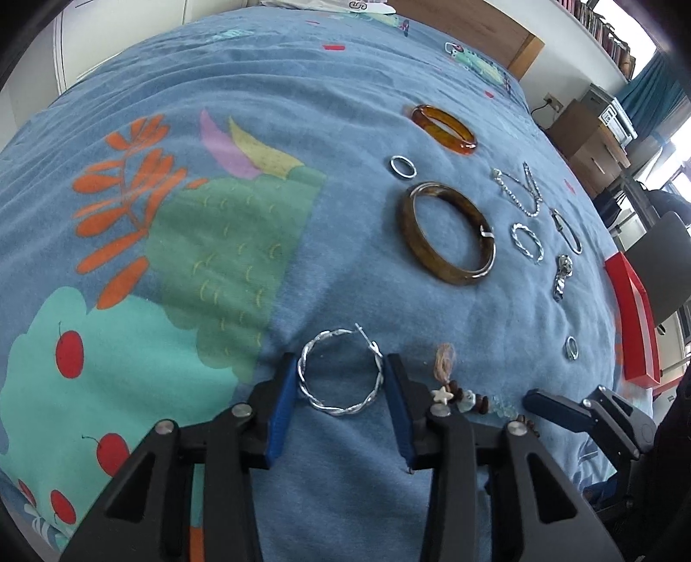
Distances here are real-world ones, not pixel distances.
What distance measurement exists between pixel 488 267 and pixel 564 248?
0.542 ft

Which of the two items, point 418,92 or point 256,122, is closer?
point 256,122

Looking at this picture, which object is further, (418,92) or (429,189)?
(418,92)

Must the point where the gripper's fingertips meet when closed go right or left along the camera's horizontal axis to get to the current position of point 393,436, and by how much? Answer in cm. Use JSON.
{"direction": "right", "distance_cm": 2.3}

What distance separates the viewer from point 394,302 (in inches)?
5.00

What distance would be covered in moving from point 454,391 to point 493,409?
0.110 ft

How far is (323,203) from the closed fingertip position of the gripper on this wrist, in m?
0.082

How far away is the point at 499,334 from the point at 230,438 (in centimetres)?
15.0

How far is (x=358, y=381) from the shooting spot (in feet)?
0.354

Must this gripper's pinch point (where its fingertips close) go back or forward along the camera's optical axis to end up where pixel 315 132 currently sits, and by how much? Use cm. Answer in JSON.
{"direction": "forward", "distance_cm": 2.9}

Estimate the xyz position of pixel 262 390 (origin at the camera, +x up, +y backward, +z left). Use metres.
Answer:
(-0.036, -0.087, 0.028)

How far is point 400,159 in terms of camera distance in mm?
174

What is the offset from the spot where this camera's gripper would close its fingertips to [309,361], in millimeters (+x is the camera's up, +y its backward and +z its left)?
(6, 24, 13)

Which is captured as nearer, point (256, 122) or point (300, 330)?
point (300, 330)

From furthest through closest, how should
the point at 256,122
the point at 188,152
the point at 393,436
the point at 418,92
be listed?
the point at 418,92
the point at 256,122
the point at 188,152
the point at 393,436

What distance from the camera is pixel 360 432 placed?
99 millimetres

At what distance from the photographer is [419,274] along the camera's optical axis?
0.453 feet

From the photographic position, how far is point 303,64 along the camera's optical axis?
0.205 metres

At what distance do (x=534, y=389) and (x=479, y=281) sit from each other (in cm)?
8.2

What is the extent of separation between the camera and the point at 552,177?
33.7 centimetres

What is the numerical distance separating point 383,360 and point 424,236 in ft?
0.237

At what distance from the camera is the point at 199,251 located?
10.9cm

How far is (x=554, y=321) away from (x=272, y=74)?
0.330 meters

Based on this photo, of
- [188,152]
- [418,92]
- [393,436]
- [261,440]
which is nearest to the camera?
[261,440]

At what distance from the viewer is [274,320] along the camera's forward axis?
107 mm

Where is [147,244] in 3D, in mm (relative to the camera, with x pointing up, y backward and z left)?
(22, -103, 95)

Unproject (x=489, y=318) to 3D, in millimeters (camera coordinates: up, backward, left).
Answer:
(-17, -142, -88)
